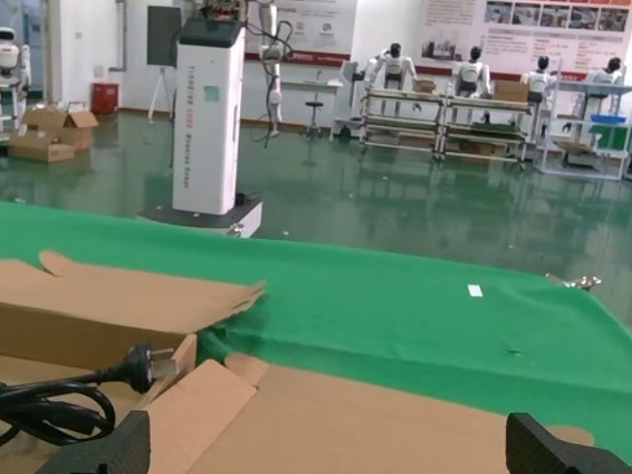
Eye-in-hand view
Q1. From where this photo was taken, how far away is the lid at <391, 446> (feet)? Answer in JSON.
A1. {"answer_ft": 1.3}

Q2. Determine whether the point at <515, 317> is positioned farther from the camera than the point at <345, 62>. Answer in JSON.
A2. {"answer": false}

Q3. Could you check if the point at <511, 361> is closer to the camera than 3 ft? Answer in JSON.
A3. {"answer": true}

Q4. I'd like to know which is nearer the camera: the point at <432, 1> or the point at <351, 265>. Answer in JSON.
A4. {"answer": "point at <351, 265>"}

Q5. Which is the more faraway one, the point at <125, 207> or the point at <308, 69>? Answer in JSON.
A5. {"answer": "point at <308, 69>"}

